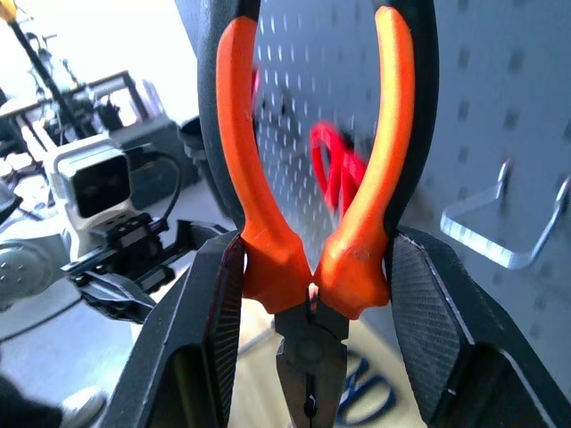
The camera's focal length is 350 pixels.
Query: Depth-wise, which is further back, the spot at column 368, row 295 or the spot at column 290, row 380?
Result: spot at column 290, row 380
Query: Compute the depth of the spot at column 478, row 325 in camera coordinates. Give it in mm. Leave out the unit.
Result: 60
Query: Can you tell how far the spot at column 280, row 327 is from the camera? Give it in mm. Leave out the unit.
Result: 104
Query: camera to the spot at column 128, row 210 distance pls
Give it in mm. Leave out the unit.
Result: 279
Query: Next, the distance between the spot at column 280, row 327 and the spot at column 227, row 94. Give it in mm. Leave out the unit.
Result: 67
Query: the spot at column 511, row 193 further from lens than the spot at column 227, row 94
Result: yes
